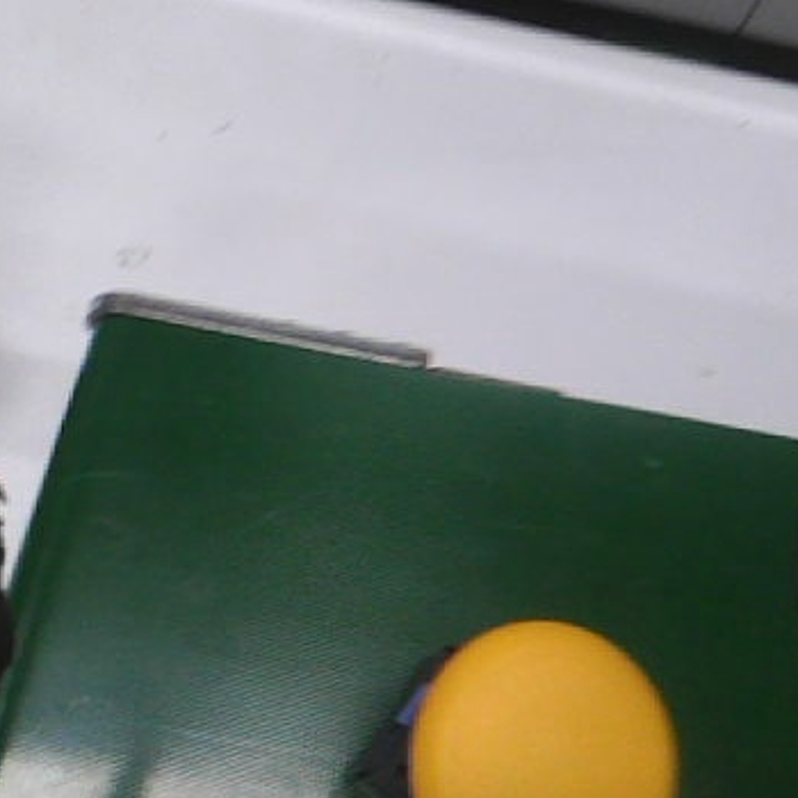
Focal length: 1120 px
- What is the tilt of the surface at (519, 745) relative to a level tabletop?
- around 7 deg
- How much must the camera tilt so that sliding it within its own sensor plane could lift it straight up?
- around 69 deg
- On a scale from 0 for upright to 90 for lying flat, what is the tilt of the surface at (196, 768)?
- around 90 deg
